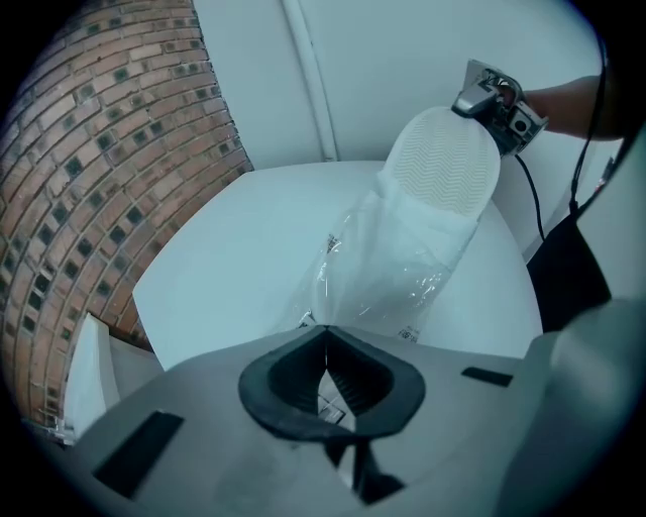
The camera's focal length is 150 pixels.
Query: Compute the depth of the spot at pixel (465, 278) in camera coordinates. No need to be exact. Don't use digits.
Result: fourteen centimetres
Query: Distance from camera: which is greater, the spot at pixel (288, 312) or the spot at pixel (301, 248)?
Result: the spot at pixel (301, 248)
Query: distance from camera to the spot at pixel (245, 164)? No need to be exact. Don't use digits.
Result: sixty centimetres
